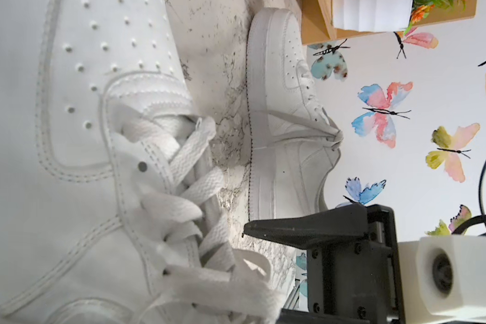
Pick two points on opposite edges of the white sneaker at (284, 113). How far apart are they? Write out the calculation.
Physical size ≈ 9.4 cm
Opposite edges: (250, 113), (324, 113)
Size in the image = 324 - 250 = 74 px
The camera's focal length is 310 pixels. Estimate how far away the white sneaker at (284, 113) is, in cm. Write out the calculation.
Depth = focal length × physical size / size in the image = 310 × 9.4 / 74 = 39.4 cm
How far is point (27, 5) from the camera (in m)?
0.10
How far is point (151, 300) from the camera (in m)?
0.10
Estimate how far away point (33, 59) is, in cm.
9.6
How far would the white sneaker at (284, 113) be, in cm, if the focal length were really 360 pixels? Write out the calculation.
Depth = focal length × physical size / size in the image = 360 × 9.4 / 74 = 45.7 cm
